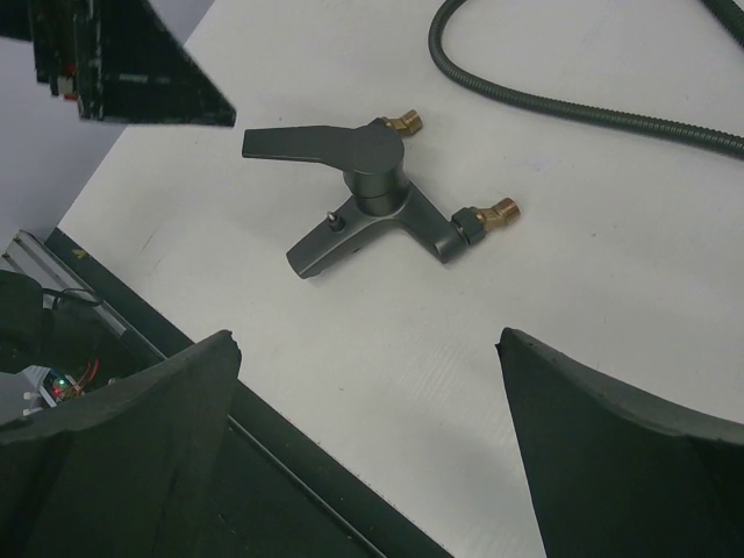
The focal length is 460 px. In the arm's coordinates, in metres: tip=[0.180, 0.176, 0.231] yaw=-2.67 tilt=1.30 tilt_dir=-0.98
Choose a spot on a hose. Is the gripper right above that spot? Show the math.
Hose: pixel (703, 138)
Going straight down, the gripper lands at: (489, 413)
Offset right in the picture: about 0.178 m
Offset up in the picture: about 0.186 m
Picture right, in the arm's axes = (cos(yaw), sin(yaw)) = (cos(-2.67), sin(-2.67)) = (-0.891, -0.454)
Picture up, in the arm's axes = (-sin(yaw), cos(yaw)) = (0.454, -0.891)
Move = offset right * picture right + offset up * picture up = 0.178 * (-0.891, -0.454) + 0.186 * (0.454, -0.891) = (-0.074, -0.247) m
Goal = tip + move = (0.180, 0.176) + (-0.074, -0.247) = (0.106, -0.071) m
Length of the move = sqrt((-0.074)^2 + (-0.247)^2) = 0.258 m
Lined up (within 0.02 m)? 0.258 >= 0.02, so no
